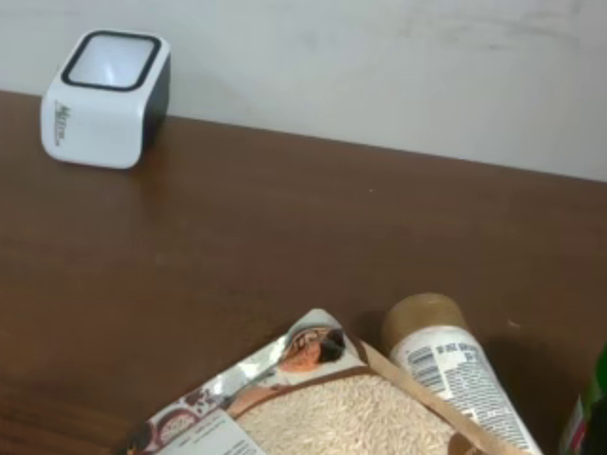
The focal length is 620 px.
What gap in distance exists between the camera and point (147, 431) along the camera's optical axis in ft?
0.945

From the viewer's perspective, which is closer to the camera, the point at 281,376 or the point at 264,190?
the point at 281,376

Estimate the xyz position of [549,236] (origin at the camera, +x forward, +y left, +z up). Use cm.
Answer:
(50.9, -19.8, -0.6)

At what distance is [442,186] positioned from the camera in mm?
563

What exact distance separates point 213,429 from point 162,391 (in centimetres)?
5.7

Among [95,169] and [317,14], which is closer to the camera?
[95,169]

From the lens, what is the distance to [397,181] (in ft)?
1.854

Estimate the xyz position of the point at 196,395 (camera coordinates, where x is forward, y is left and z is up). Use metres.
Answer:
(0.297, 0.052, -0.080)

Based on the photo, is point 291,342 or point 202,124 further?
point 202,124

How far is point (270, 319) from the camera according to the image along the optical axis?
1.252 ft

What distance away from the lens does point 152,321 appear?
1.207 feet

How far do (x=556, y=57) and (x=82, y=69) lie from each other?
0.425m

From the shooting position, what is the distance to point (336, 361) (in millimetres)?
303

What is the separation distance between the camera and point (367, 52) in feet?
1.899

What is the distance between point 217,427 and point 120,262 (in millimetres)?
174

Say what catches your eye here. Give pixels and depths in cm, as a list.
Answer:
- tube (452, 372): 29.1 cm
- rice pouch (332, 444): 26.6 cm
- white scanner (105, 97): 50.5 cm

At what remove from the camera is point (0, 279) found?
384mm

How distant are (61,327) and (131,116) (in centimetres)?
21.1
